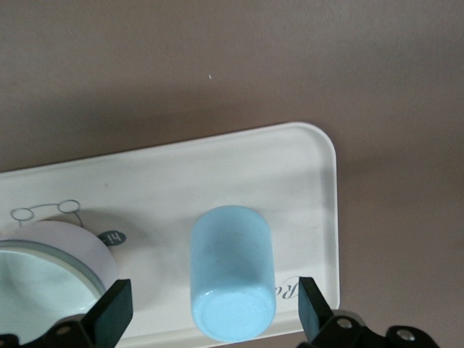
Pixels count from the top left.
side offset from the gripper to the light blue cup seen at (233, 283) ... right by 0.010 m
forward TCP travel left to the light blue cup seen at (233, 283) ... 0.009 m
